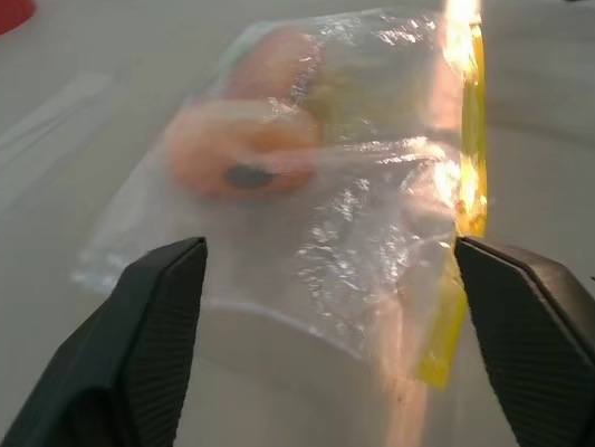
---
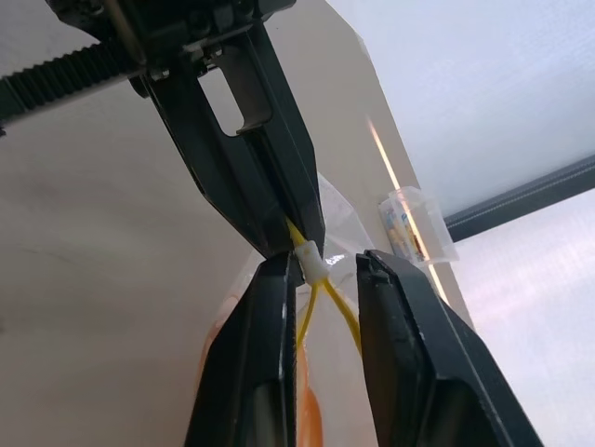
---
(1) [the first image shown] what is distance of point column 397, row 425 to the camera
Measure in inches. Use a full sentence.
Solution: Point column 397, row 425 lies at roughly 5.7 inches from the camera.
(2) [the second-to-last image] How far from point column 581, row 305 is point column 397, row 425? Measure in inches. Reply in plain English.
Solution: Straight-line distance, point column 397, row 425 to point column 581, row 305: 3.8 inches.
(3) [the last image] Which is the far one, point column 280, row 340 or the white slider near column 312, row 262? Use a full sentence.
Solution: Between point column 280, row 340 and the white slider near column 312, row 262, the object deeper in the scene is the white slider near column 312, row 262.
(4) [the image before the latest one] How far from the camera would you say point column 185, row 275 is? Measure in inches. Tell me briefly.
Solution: The camera depth at point column 185, row 275 is 3.3 inches.
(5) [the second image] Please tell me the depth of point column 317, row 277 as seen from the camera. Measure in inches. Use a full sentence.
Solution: Point column 317, row 277 lies at roughly 4.0 inches from the camera.
